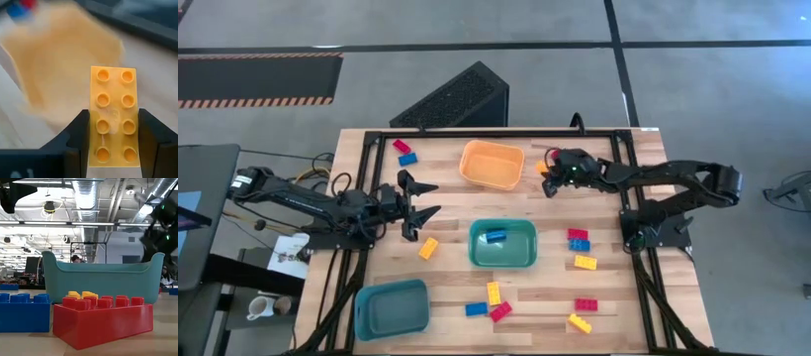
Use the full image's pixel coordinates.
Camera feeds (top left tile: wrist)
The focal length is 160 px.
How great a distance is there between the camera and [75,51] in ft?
1.093

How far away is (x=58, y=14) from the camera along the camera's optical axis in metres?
0.295

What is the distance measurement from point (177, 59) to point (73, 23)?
0.642ft

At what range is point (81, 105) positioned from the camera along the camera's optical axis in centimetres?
25.4

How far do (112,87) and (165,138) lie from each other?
0.150 ft

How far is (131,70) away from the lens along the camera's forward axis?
0.340ft

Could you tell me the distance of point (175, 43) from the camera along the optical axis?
26.7cm

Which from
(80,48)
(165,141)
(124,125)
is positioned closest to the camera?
(165,141)

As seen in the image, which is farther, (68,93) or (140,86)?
(68,93)

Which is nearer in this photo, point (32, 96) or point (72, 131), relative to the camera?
point (72, 131)

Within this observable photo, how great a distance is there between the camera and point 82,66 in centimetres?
30.4

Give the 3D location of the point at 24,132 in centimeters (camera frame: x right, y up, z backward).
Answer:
(-10.2, -7.0, -25.4)

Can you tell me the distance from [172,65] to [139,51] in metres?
0.064

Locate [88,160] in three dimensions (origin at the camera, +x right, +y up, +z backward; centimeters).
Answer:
(0.0, -4.0, -8.9)

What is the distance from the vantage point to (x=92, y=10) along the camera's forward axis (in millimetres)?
396

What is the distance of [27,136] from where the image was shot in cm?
24.9

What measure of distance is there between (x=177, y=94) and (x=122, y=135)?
0.175 m

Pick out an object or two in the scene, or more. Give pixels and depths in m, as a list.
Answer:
- yellow block (114, 116): 0.095 m
